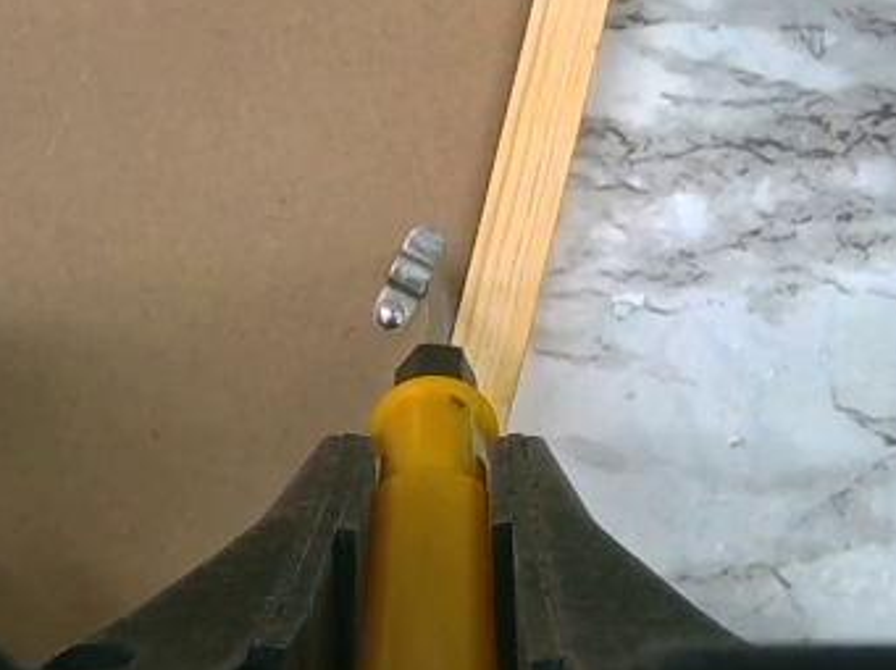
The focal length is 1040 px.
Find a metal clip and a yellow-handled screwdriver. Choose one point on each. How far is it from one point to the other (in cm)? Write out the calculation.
Metal clip: at (413, 279), depth ≈ 21.1 cm
Yellow-handled screwdriver: at (421, 666), depth ≈ 10.1 cm
Offset across the image ≈ 4.4 cm
Depth offset = 21.1 − 10.1 = 11.0 cm
Distance = √(offset across the image² + depth offset²) = √(4.4² + 11.0²) = 11.8 cm
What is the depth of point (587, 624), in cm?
8.1
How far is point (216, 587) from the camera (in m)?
0.090
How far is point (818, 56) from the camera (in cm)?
21.8
